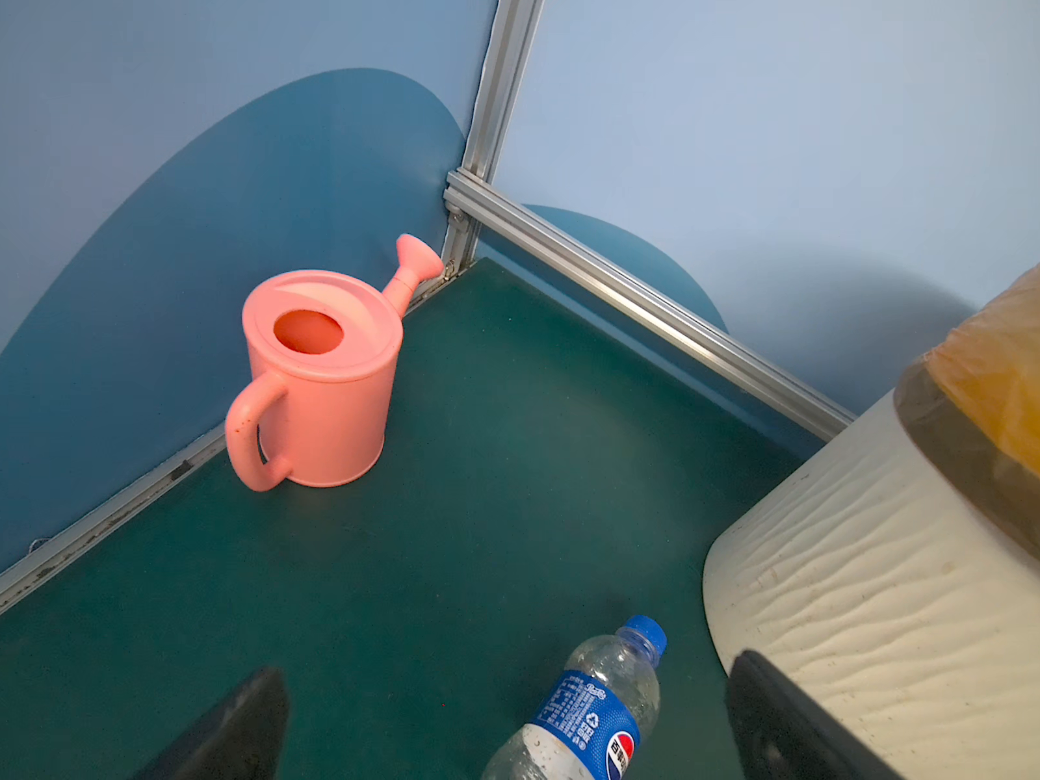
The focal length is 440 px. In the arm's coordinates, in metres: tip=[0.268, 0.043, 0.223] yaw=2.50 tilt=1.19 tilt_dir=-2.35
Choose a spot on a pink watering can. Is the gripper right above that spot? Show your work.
Pink watering can: pixel (323, 398)
Spot straight below the gripper: (369, 777)
Offset right in the picture ≈ -0.068 m
Offset up in the picture ≈ 0.165 m
Picture right, in the arm's axes = (cos(yaw), sin(yaw)) = (cos(2.50), sin(2.50)) = (-0.801, 0.598)
Picture up, in the arm's axes = (-sin(yaw), cos(yaw)) = (-0.598, -0.801)
Move = offset right × picture right + offset up × picture up = -0.068 × (-0.801, 0.598) + 0.165 × (-0.598, -0.801) = (-0.044, -0.173) m
New position = tip + move = (0.268, 0.043) + (-0.044, -0.173) = (0.224, -0.130) m
Length of the move = √((-0.044)² + (-0.173)²) = 0.179 m
Lined up (within 0.02 m)? 0.179 ≥ 0.02, so no
